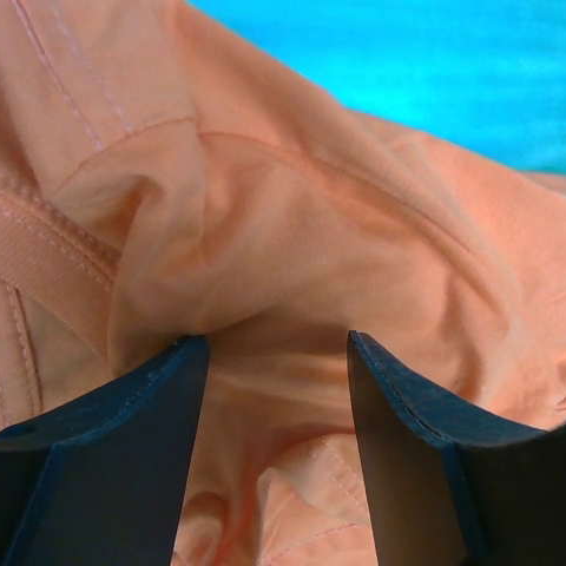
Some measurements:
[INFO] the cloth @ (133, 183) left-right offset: left 3.5 centimetres
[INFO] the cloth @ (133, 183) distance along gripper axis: 1.3 centimetres
